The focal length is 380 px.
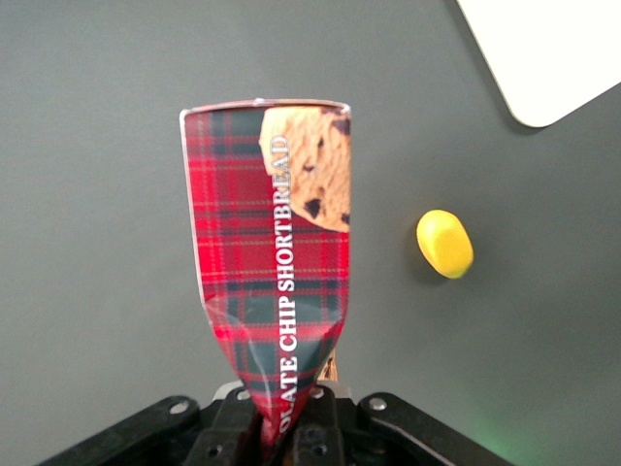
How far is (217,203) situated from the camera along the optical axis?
0.08 metres

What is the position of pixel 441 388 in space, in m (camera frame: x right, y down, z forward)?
(0.163, 0.191, 0.475)

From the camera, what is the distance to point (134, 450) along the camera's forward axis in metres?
0.09

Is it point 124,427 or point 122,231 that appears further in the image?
point 122,231

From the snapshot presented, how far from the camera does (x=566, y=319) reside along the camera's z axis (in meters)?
0.46

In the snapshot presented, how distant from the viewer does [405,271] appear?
0.44m

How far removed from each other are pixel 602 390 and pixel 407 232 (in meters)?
0.33

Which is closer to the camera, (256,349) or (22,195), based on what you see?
(256,349)

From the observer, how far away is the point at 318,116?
0.08 m

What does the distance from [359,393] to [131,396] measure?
11.36 inches

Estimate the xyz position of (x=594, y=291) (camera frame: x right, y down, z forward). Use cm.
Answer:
(33.8, 6.5, 45.0)

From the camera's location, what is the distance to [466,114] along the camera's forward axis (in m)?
0.41

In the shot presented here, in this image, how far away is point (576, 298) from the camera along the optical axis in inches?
17.76

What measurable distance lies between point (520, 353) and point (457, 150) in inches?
10.42

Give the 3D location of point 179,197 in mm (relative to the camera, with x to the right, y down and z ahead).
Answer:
(-150, -45, 421)

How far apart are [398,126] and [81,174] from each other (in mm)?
353

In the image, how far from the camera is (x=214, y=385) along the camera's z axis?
47.1cm

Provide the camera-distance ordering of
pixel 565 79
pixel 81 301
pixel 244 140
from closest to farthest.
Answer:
pixel 244 140 → pixel 565 79 → pixel 81 301

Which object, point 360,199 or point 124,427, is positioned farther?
point 360,199

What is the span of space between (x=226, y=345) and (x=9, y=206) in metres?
0.46

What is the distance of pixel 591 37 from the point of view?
391mm

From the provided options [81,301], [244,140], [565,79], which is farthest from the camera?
[81,301]
